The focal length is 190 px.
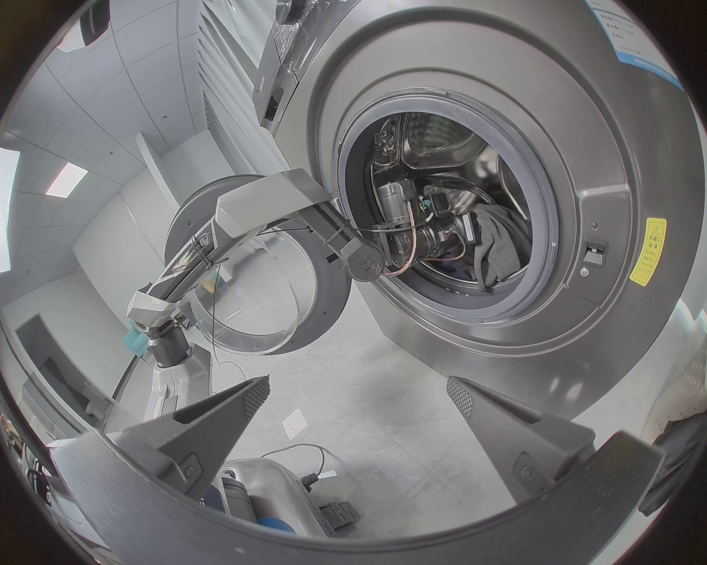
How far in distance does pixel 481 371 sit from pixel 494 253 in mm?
234

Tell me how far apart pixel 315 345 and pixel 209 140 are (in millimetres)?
4513

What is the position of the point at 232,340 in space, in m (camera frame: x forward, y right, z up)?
(0.424, -0.311, -0.150)

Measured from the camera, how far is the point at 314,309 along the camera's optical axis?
17.90 inches

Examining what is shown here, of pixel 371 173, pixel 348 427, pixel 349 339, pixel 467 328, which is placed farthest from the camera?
pixel 349 339

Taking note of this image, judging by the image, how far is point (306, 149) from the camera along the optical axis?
29.8 cm

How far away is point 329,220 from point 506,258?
26.2 centimetres

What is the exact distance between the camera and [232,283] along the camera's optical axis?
389mm

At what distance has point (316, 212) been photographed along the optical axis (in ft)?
0.781

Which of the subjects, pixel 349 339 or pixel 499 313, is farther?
pixel 349 339

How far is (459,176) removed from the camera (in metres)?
0.399

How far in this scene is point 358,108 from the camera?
175 mm

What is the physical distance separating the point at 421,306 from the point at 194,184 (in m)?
4.576

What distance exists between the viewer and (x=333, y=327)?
0.900 metres

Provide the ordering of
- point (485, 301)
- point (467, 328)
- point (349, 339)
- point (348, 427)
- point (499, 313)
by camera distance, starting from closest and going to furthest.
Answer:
point (499, 313) → point (485, 301) → point (467, 328) → point (348, 427) → point (349, 339)

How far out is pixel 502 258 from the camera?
240mm

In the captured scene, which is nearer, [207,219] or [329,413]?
[207,219]

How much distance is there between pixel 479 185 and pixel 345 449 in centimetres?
78.1

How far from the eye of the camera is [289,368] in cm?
79.9

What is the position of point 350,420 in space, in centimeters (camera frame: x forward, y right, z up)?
(51.2, -1.3, -42.9)

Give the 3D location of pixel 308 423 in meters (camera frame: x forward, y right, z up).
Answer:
(0.551, -0.156, -0.485)

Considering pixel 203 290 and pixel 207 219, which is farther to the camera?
pixel 203 290

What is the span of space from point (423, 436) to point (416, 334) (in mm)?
278
